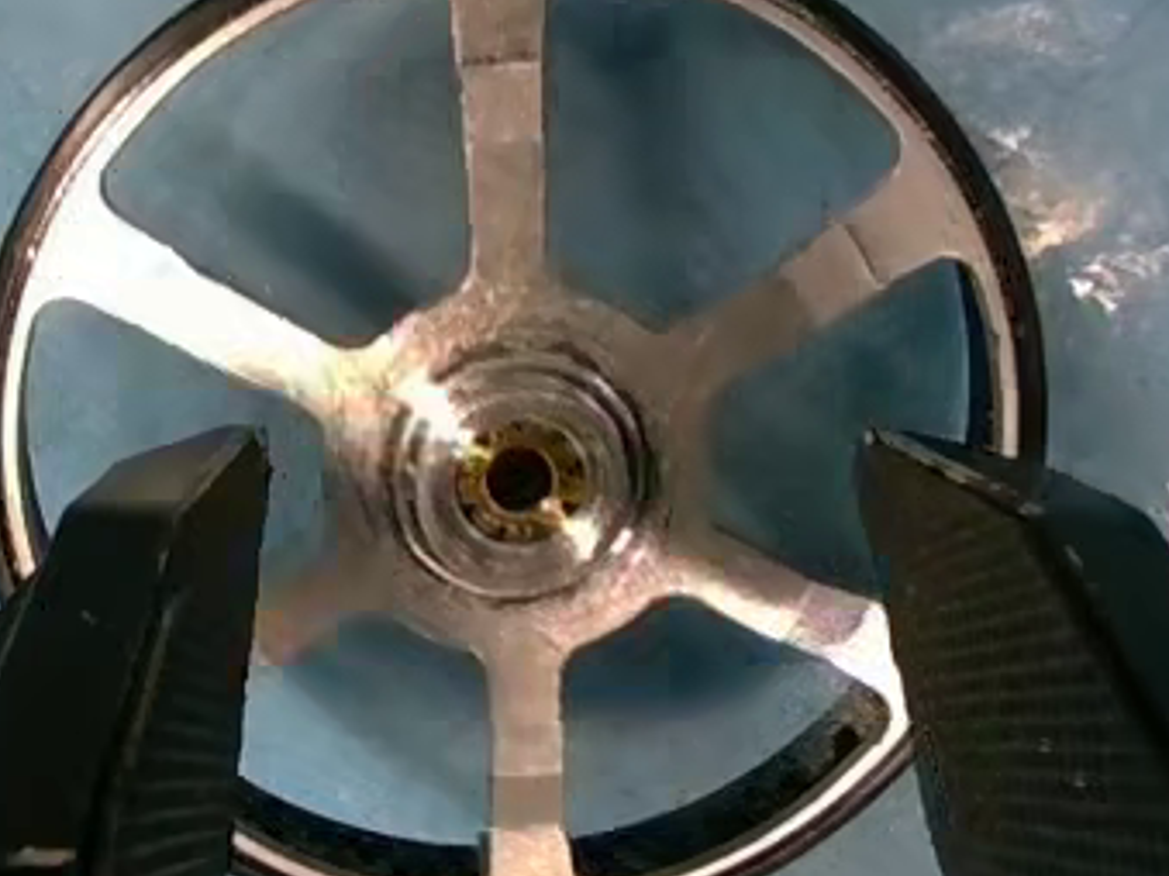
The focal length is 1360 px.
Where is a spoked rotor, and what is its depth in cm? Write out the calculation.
Pixel: (522, 474)
Edges: (186, 13), (860, 802)
Size in the image = sqrt((860 - 186)**2 + (802 - 13)**2) = 1038 px
Physical size ~ 9.0 cm
Distance from the camera = focal length * physical size / size in the image = 1360 * 9.0 / 1038 = 11.8 cm
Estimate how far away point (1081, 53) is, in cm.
11.1
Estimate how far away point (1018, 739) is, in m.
0.079
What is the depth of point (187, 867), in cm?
7.6
